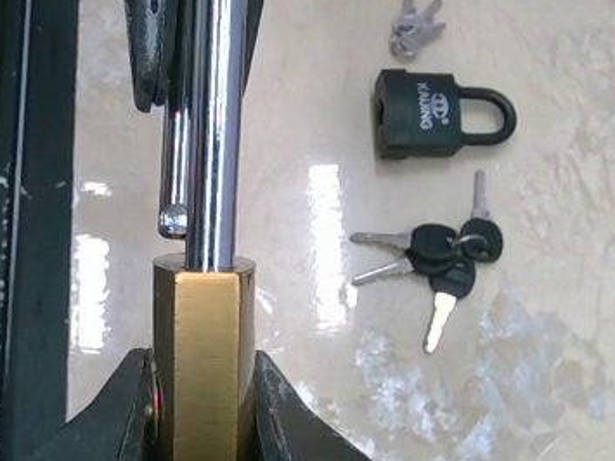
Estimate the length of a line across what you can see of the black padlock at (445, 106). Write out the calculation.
True size ≈ 5.2 cm
Endpoints: (445, 75), (445, 155)
Apparent size = 155 - 75 = 80 px
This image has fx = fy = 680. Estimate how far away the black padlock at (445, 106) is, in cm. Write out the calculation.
Depth = focal length × true size / apparent size = 680 × 5.2 / 80 = 44.2 cm
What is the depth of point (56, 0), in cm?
48.8
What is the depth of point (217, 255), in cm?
9.5
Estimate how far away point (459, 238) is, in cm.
40.5
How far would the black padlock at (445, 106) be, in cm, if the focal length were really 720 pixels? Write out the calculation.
Depth = focal length × true size / apparent size = 720 × 5.2 / 80 = 46.8 cm
